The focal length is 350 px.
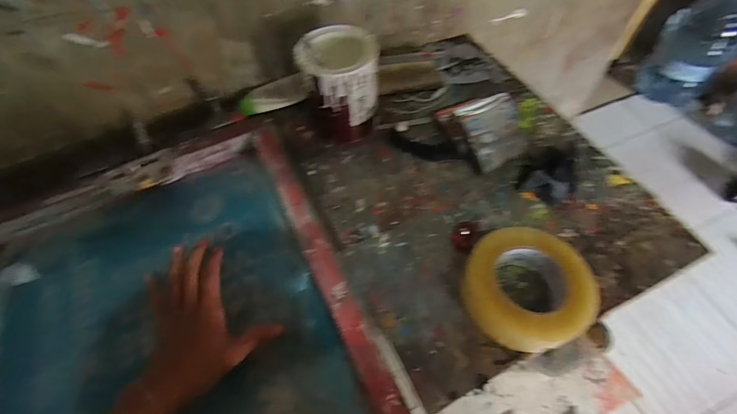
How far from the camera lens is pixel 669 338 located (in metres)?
0.96

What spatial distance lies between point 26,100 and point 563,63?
43.41 inches

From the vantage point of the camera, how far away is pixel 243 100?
1.965 ft

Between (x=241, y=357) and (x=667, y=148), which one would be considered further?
(x=667, y=148)

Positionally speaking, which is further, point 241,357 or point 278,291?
point 278,291

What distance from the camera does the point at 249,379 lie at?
1.259ft

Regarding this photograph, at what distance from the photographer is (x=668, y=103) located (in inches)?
56.10

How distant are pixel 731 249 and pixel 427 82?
118.0cm

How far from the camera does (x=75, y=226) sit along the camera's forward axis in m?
0.51

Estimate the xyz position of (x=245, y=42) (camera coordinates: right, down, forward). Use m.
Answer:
(-0.199, -0.267, 0.576)

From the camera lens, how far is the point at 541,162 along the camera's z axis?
519 mm

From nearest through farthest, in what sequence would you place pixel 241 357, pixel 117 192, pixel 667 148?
pixel 241 357 < pixel 117 192 < pixel 667 148

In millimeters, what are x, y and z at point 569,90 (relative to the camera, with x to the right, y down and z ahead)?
(582, -337, 1025)

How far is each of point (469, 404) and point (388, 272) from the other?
0.17 metres

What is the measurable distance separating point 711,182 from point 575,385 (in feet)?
4.61

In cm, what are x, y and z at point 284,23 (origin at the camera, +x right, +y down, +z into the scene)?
(-13.8, -30.4, 58.6)

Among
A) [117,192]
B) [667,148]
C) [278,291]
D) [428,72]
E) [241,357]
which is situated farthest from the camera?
[667,148]

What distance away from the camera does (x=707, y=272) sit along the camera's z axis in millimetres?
1051

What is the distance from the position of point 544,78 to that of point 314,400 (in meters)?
0.93

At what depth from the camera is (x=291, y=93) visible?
63.3 centimetres

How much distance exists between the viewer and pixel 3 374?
0.41 metres

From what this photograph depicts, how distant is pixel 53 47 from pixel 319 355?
54.1 cm

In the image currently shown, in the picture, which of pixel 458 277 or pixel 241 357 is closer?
pixel 241 357
